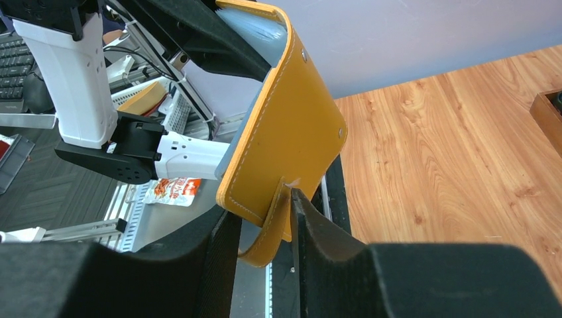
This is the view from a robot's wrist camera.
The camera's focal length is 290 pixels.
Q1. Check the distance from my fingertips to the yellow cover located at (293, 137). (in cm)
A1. 3.6 centimeters

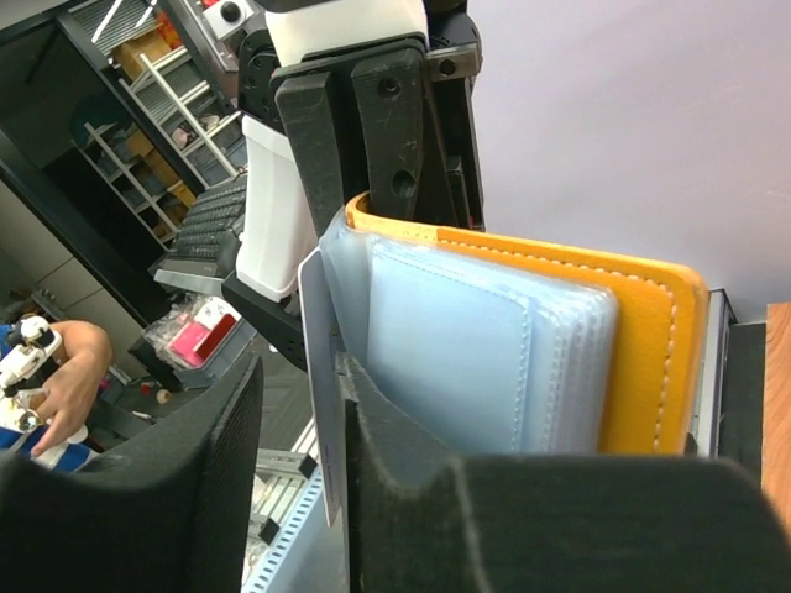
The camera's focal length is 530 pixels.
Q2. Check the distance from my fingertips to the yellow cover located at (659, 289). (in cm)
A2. 8.8 centimeters

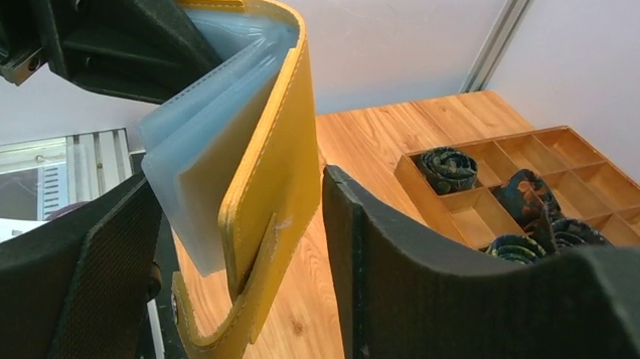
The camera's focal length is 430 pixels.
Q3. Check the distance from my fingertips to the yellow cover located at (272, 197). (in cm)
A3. 2.0 centimeters

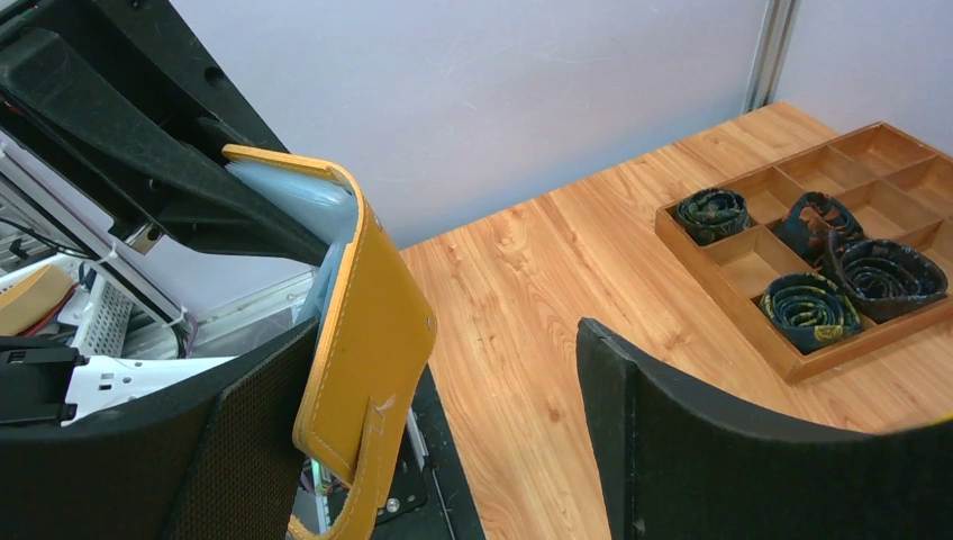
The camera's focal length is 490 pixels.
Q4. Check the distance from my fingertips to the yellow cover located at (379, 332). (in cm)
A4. 2.4 centimeters

